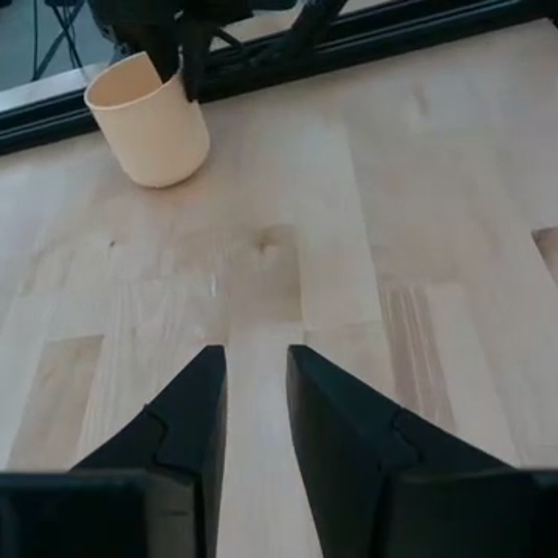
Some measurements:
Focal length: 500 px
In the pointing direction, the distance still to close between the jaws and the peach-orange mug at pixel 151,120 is 31.5 centimeters.
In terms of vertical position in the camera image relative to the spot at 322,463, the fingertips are further up.
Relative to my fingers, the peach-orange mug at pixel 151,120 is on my left.
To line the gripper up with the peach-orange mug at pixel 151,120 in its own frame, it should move 5.8 centimeters to the left and 4.1 centimeters up.
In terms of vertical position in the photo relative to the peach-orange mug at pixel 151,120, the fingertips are further down.
